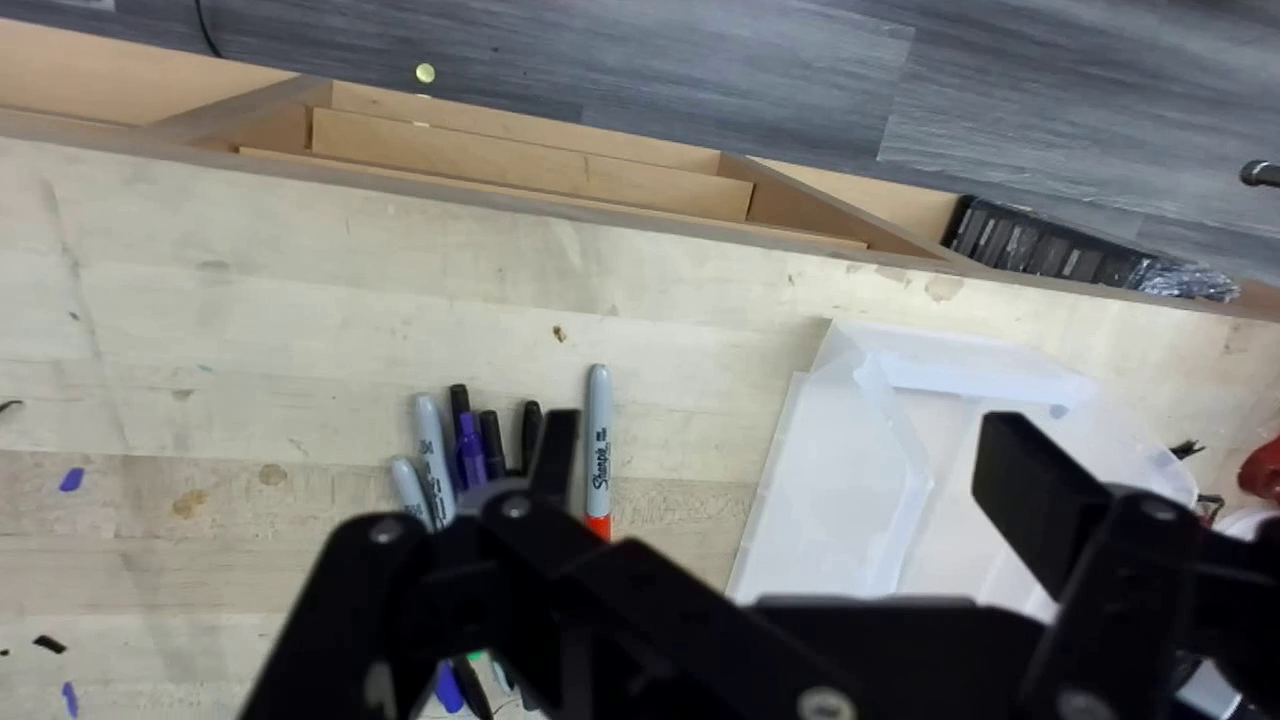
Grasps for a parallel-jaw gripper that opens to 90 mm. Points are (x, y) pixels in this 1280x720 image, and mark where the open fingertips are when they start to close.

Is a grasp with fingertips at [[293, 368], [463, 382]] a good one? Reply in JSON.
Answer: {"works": false, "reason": "slips"}

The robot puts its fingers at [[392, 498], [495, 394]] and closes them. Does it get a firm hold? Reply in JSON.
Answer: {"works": true}

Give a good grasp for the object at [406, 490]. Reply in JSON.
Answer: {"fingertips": [[369, 447], [526, 446]]}

